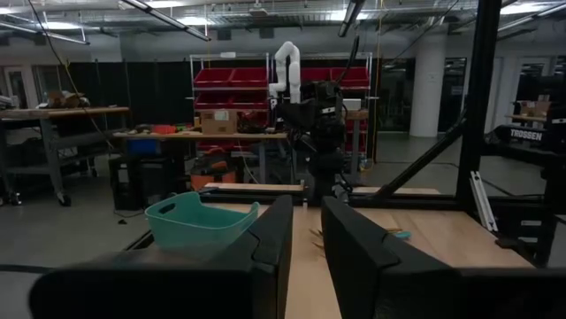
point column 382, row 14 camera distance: 438.5 centimeters
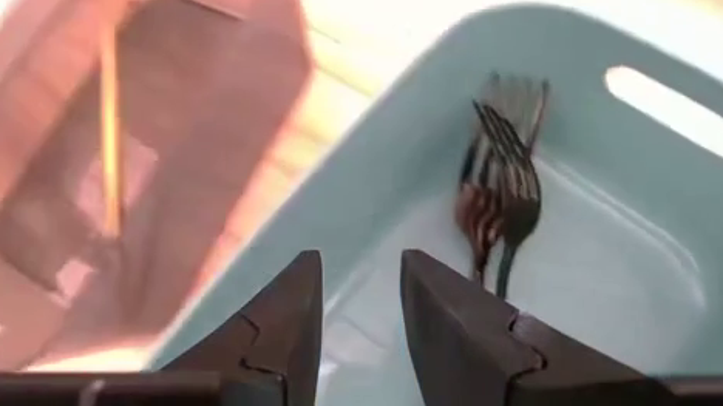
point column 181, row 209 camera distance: 24.8 centimeters
